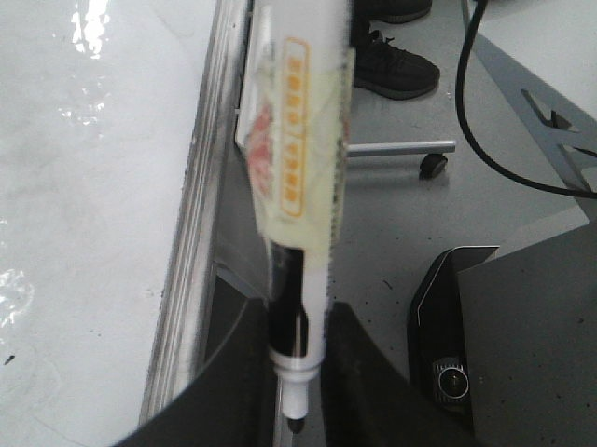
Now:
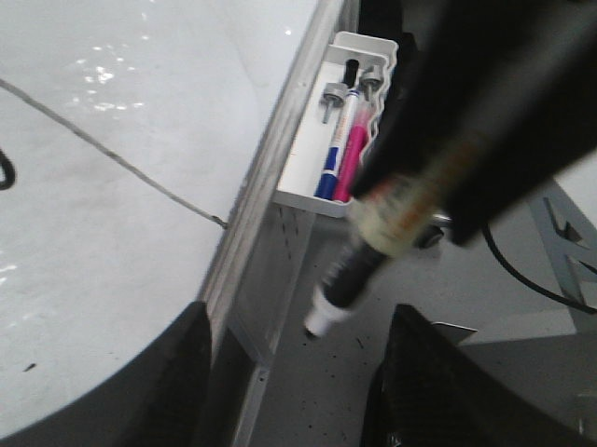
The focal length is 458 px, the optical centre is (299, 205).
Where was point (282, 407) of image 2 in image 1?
hidden
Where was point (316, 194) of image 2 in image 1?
hidden
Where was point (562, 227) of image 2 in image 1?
[548, 117]
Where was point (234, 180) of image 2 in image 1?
[180, 139]
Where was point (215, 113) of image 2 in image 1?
[144, 74]
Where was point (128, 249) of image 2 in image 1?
[80, 230]
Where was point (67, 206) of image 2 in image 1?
[3, 199]
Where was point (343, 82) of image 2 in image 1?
hidden
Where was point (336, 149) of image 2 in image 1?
hidden
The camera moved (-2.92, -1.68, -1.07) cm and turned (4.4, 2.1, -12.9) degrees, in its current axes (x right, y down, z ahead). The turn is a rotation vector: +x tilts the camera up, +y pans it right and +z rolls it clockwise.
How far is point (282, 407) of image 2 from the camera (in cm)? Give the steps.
Match in image 1: hidden, so can't triangulate
Depth ≈ 95.5 cm
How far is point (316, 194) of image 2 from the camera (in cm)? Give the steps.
Match in image 1: hidden, so can't triangulate
Depth ≈ 42.9 cm
